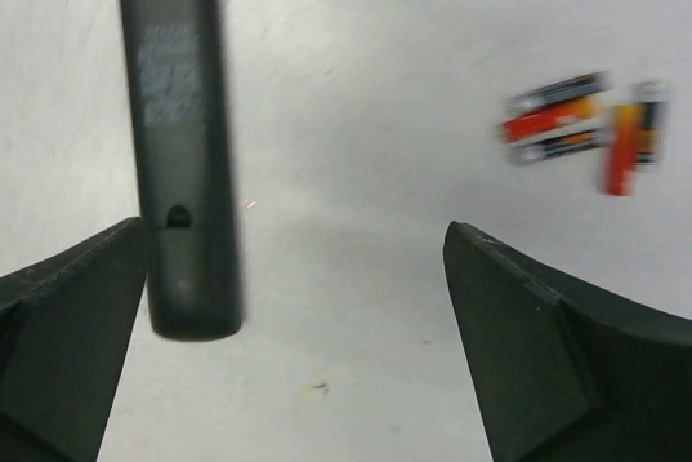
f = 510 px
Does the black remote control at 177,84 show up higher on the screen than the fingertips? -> Yes.
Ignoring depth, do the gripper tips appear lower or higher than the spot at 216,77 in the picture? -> Lower.
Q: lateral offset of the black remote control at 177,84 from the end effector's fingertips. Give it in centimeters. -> Left by 5.7 cm.
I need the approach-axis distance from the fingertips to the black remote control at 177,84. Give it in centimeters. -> 10.2 cm.
